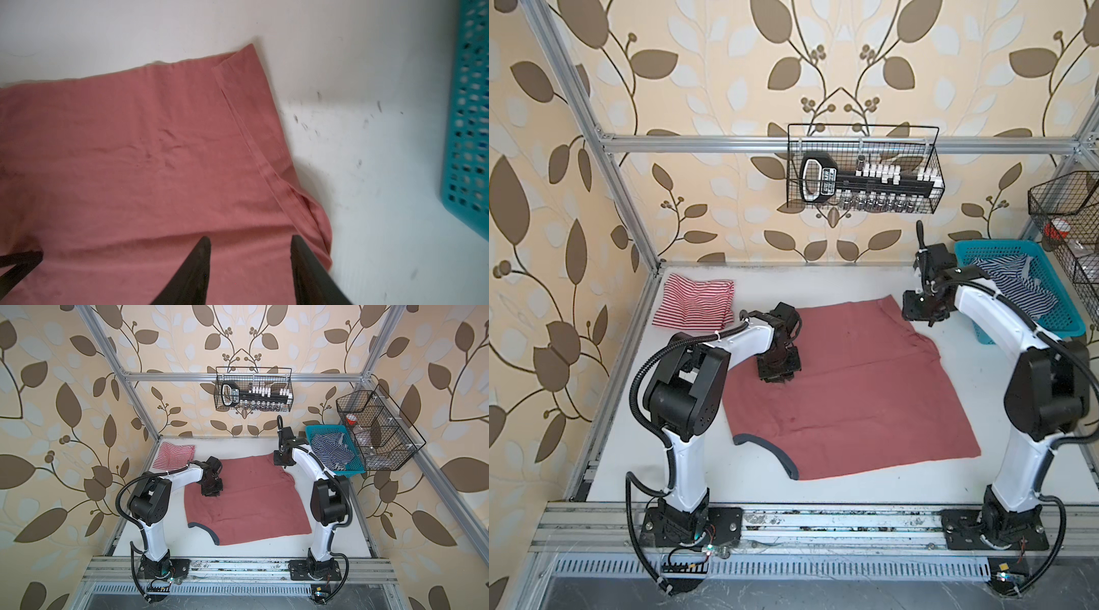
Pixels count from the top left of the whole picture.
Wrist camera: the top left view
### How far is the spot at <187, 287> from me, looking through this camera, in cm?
6.4 cm

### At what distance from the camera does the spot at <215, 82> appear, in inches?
8.6 in

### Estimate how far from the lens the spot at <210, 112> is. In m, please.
0.220 m

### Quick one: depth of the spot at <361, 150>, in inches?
8.1 in

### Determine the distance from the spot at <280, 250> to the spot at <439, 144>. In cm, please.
22.2 cm

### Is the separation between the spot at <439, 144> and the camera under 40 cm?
Yes

